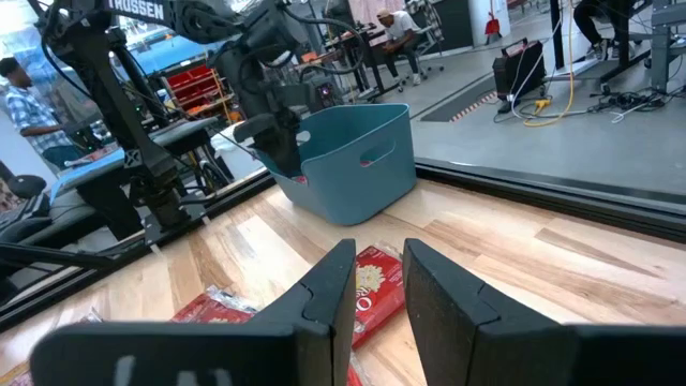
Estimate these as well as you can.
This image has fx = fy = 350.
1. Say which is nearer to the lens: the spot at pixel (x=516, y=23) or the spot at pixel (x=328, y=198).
spot at pixel (x=328, y=198)
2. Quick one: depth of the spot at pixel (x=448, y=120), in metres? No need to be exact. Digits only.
3.0
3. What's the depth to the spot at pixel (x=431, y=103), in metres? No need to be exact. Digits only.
3.4
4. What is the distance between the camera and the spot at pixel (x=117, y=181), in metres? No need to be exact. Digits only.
0.9
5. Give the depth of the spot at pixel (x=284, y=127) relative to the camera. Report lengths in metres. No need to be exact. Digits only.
0.5
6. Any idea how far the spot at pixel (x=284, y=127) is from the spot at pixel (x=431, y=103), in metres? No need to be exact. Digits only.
3.1
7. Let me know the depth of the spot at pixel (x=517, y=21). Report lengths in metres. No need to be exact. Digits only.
4.6
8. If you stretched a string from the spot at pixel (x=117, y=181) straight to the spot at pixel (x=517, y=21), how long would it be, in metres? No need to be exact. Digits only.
5.2
